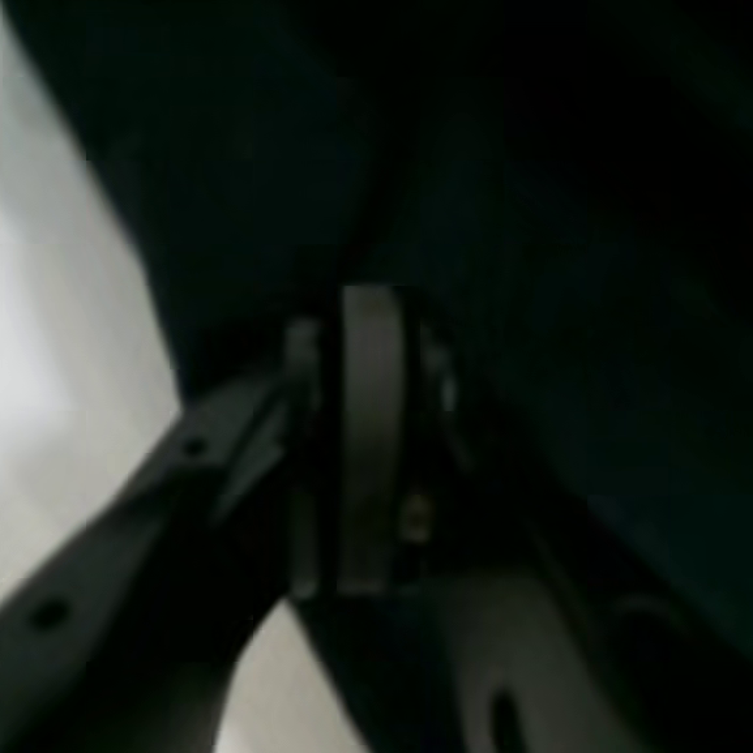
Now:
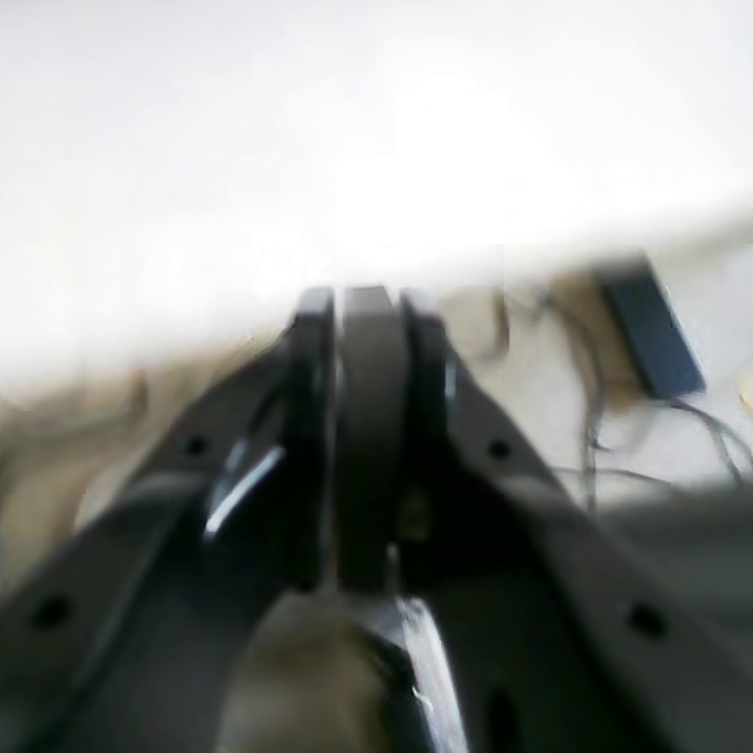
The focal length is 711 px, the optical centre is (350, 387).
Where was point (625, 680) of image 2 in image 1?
on the gripper
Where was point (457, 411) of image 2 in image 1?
on the gripper
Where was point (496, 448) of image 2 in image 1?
on the gripper
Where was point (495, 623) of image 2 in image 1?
on the gripper
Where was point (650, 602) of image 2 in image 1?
on the gripper
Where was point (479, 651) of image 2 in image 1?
on the gripper
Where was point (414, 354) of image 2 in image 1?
on the gripper
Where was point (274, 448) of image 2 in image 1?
on the gripper
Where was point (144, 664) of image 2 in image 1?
on the gripper
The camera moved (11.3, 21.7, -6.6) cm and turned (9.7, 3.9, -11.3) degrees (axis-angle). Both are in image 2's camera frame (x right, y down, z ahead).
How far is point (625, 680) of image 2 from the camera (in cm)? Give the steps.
Same point in image 1: it moves with the camera, so can't triangulate
Depth by eye ~ 5.6 cm
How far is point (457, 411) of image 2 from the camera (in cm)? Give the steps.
Same point in image 1: it moves with the camera, so can't triangulate
Depth by eye ~ 9.3 cm
